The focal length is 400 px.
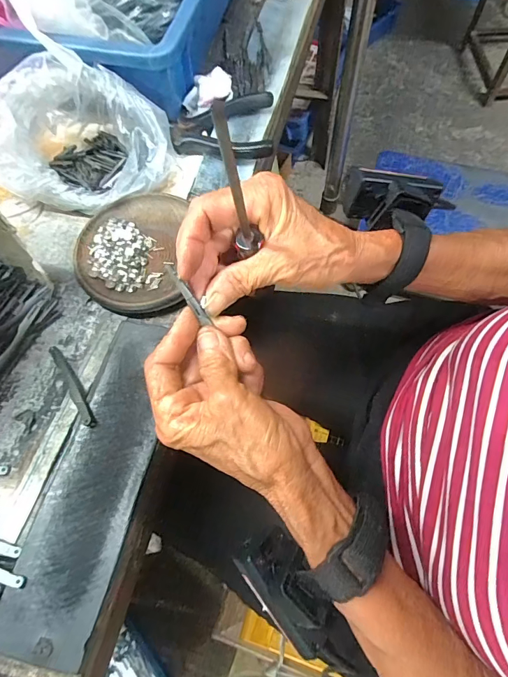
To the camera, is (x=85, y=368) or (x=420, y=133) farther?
(x=420, y=133)

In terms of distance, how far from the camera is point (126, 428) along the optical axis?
275 mm

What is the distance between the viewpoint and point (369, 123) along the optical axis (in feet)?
4.382

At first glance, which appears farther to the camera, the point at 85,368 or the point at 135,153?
the point at 135,153

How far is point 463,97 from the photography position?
136.2cm

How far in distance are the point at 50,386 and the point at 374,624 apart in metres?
0.265

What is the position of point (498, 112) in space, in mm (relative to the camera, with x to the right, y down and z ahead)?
(789, -725, 1296)

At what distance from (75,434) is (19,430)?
4.8 centimetres

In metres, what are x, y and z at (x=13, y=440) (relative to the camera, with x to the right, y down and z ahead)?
(-0.170, 0.073, 0.287)

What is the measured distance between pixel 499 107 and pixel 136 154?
1.411 meters

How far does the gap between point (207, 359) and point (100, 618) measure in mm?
166

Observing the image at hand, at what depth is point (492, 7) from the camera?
155.8 cm

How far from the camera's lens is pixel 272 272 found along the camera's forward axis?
0.233 m

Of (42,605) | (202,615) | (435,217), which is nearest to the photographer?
(42,605)

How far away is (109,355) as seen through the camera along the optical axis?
30.1 centimetres

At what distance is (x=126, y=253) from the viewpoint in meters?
0.338

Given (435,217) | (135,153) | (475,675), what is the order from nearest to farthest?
1. (475,675)
2. (135,153)
3. (435,217)

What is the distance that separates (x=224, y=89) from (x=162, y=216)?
0.163 meters

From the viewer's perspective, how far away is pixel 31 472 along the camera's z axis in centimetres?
27.7

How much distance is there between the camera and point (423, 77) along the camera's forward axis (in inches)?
56.47

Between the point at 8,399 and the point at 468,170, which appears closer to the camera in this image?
the point at 8,399

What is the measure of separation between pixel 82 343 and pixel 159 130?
207 mm

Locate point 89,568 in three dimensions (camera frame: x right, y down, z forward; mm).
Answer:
(-98, 138, 237)
